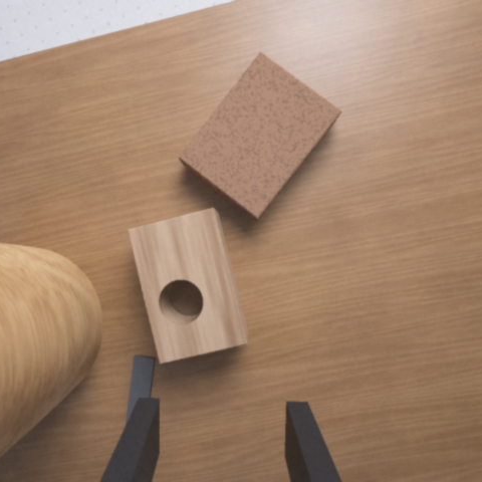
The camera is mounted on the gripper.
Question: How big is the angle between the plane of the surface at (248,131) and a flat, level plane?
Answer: 0 degrees

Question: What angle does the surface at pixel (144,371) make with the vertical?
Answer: 90 degrees

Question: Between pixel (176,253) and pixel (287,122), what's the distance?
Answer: 8.6 cm

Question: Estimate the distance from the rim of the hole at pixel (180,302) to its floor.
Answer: 2.6 cm

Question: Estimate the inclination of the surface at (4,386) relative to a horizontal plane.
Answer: 89 degrees

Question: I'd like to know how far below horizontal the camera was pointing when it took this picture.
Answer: 88 degrees

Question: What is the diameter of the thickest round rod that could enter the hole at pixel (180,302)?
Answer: 2.2 cm

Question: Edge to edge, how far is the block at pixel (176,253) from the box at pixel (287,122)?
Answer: 0.9 cm

